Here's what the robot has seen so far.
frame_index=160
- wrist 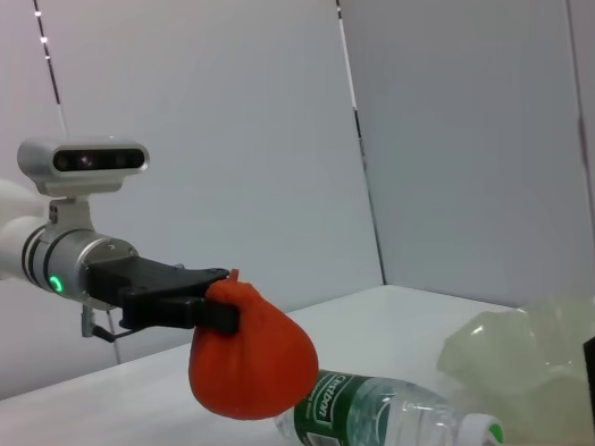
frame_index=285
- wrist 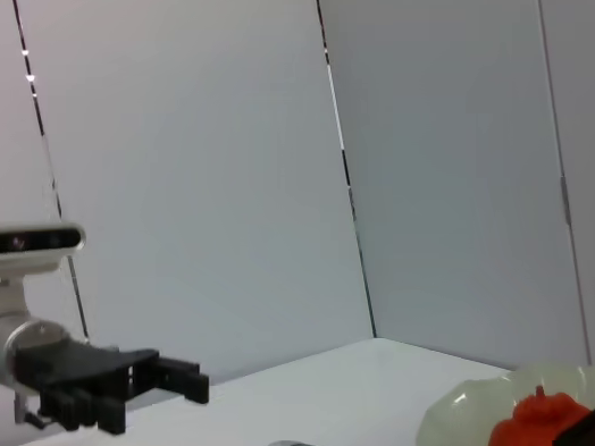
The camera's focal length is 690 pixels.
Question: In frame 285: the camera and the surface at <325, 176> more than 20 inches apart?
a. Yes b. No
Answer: a. Yes

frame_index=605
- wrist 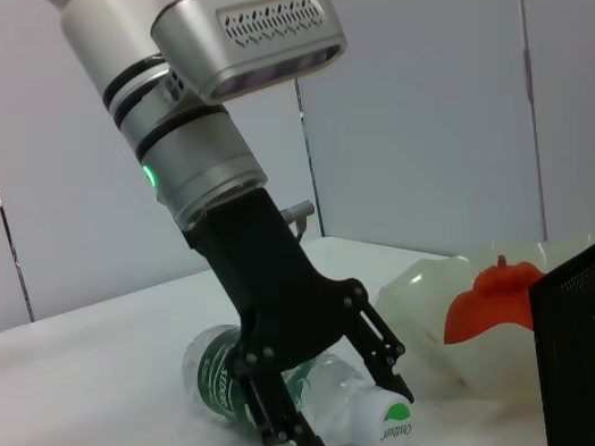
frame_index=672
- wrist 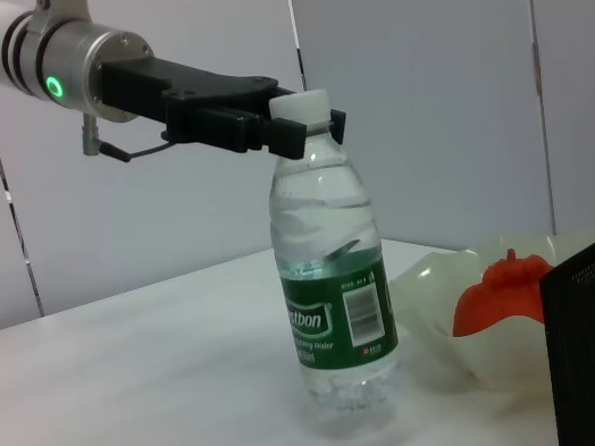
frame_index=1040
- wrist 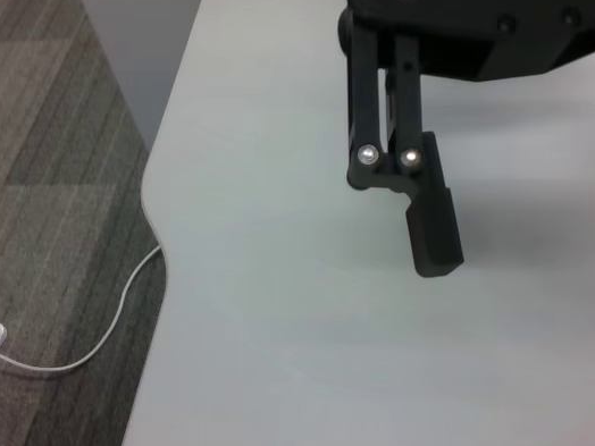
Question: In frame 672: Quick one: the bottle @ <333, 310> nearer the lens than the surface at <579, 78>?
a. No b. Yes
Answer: b. Yes

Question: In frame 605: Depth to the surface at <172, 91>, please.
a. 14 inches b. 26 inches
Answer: a. 14 inches

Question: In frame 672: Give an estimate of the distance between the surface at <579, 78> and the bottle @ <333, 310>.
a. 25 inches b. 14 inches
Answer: b. 14 inches

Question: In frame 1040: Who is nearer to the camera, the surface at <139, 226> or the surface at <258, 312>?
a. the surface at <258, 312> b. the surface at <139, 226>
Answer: a. the surface at <258, 312>

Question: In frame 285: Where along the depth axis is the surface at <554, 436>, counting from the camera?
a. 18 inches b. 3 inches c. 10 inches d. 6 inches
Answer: a. 18 inches

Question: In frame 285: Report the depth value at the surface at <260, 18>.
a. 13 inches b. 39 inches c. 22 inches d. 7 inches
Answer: b. 39 inches

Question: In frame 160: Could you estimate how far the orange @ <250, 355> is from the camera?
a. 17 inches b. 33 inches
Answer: a. 17 inches

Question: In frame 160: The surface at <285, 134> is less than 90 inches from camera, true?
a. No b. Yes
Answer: b. Yes

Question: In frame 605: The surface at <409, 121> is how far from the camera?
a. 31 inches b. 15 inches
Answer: a. 31 inches

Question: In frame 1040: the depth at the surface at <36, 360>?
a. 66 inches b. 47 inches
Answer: b. 47 inches

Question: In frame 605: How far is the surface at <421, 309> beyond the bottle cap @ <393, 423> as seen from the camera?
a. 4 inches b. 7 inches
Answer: b. 7 inches

